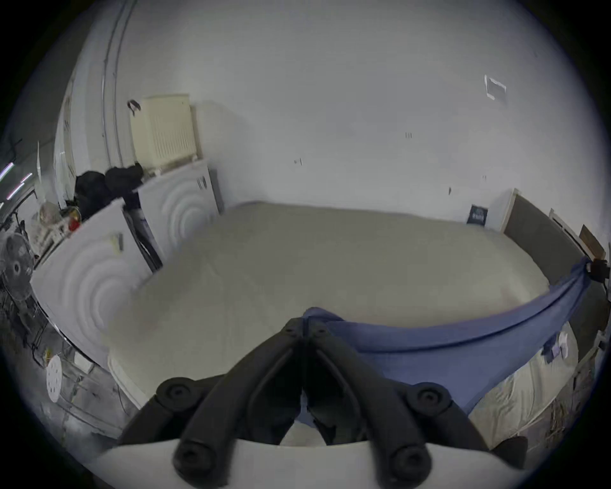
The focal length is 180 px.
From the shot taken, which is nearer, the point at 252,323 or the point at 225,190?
the point at 252,323

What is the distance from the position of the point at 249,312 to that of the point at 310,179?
85.6cm

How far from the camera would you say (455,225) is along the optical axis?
0.873 meters

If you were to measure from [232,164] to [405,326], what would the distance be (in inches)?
50.63

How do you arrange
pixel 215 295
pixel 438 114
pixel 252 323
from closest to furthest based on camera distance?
pixel 252 323
pixel 215 295
pixel 438 114

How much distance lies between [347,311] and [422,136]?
3.285ft

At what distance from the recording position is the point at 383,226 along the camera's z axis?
2.798 ft

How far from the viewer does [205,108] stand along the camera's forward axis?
34.45 inches

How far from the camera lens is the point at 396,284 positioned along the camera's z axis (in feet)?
1.733

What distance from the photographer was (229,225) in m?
0.884

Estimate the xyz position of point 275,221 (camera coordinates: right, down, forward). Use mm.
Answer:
(-156, -121, 918)

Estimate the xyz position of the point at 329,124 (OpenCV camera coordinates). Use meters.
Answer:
(0.131, -0.667, 0.848)

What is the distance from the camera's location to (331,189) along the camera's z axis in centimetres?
106.0

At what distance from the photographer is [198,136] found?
99.7 cm

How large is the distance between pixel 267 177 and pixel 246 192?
0.662 ft

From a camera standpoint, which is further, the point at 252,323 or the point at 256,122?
the point at 256,122

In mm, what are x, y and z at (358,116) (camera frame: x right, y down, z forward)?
(284, -697, 786)

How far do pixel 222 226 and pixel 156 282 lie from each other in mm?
449

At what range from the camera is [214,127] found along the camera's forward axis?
0.952 m

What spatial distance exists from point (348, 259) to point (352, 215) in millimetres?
413

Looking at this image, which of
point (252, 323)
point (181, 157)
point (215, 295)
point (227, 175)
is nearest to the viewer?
point (252, 323)

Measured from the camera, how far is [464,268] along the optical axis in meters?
0.556
